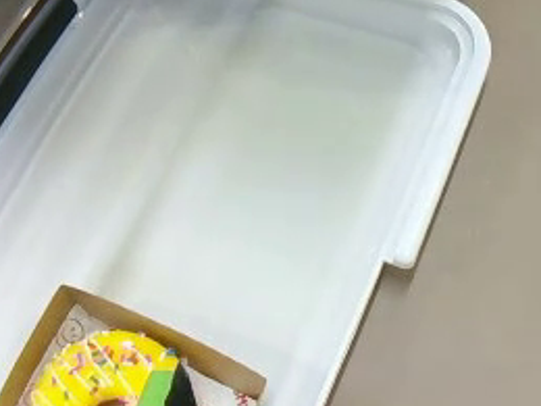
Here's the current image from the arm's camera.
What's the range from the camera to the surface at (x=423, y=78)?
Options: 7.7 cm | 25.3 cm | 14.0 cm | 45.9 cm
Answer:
45.9 cm
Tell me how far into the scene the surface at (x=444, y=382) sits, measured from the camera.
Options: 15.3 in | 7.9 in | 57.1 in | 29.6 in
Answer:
15.3 in
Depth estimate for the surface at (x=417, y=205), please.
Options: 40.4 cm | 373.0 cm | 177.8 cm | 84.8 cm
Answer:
40.4 cm
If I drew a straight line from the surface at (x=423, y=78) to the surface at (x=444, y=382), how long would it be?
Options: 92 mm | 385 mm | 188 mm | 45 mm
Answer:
188 mm
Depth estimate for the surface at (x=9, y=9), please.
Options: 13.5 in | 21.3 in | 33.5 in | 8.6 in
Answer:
21.3 in
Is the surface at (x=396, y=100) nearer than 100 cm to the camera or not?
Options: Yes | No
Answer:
Yes
